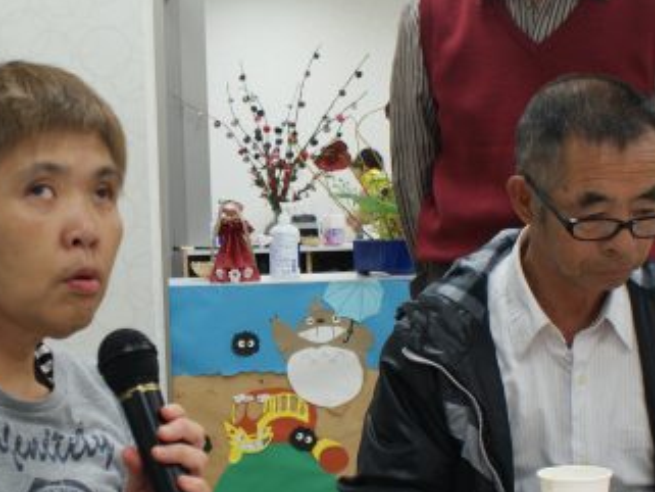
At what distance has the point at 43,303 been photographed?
3.87 ft

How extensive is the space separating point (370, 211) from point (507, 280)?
153cm

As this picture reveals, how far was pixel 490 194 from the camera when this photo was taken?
208 centimetres

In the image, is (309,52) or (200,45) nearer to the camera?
(200,45)

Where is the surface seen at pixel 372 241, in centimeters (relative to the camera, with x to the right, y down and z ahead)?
(12, -1, 307)

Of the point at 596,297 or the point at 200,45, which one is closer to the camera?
the point at 596,297

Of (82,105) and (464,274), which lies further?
(464,274)

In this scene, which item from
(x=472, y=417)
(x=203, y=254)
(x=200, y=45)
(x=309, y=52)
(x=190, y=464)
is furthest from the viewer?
(x=309, y=52)

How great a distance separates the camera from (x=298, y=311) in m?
2.91

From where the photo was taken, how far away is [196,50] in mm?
5872

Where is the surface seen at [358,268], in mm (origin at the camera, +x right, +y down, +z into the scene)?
(82, 62, 3116)

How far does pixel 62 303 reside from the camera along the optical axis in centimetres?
118

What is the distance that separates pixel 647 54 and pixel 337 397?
1.23 metres

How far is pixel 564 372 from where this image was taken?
63.5 inches

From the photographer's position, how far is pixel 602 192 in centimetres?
156

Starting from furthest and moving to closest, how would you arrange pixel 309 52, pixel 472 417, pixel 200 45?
pixel 309 52 → pixel 200 45 → pixel 472 417

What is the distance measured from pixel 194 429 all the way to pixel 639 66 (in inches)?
51.6

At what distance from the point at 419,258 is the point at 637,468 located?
737 millimetres

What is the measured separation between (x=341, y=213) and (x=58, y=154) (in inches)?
104

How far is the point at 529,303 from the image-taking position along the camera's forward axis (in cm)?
163

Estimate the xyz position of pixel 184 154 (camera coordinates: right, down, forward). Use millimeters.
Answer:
(-727, -466, 5683)

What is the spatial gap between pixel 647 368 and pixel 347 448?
4.57 feet

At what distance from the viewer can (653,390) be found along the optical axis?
5.26ft
